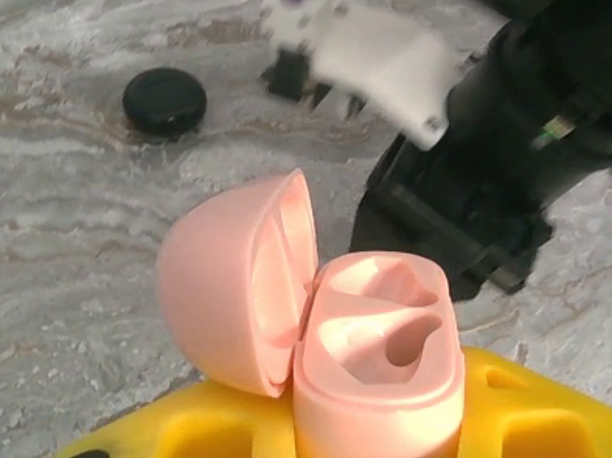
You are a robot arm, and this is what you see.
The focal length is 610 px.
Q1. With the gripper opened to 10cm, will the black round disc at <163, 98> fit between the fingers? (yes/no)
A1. yes

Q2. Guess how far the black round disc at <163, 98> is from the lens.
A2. 36.7cm

